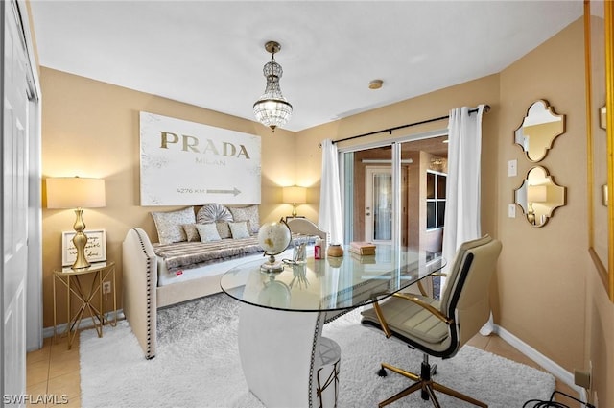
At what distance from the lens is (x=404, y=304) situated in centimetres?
189

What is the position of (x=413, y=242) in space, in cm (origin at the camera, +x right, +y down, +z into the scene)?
(151, 55, 396)

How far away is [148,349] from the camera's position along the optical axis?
2.16 m

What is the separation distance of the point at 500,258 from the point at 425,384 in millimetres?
1581

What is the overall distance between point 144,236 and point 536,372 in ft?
10.6

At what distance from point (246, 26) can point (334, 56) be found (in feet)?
2.63

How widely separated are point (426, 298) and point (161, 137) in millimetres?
3309

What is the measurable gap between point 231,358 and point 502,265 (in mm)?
2563

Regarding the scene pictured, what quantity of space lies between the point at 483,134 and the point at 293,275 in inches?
95.0

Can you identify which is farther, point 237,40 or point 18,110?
point 237,40

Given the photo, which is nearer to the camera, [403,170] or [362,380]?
[362,380]

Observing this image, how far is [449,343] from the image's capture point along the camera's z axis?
4.78 ft

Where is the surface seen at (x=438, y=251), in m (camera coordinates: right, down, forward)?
(1.79, 0.64, 3.79)

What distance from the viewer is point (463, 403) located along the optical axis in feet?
5.67

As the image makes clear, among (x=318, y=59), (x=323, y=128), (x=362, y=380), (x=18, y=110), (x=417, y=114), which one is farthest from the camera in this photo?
(x=323, y=128)

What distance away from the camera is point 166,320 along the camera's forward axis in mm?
2799

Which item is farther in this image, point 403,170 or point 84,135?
point 403,170

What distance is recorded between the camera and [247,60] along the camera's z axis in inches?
98.4

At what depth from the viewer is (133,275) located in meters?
2.46

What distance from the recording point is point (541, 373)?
202cm

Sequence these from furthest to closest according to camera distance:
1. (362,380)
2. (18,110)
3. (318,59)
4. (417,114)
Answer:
1. (417,114)
2. (318,59)
3. (362,380)
4. (18,110)

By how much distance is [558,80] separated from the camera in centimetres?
209

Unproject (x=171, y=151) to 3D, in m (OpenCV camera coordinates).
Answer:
(-1.69, -0.66, 3.47)
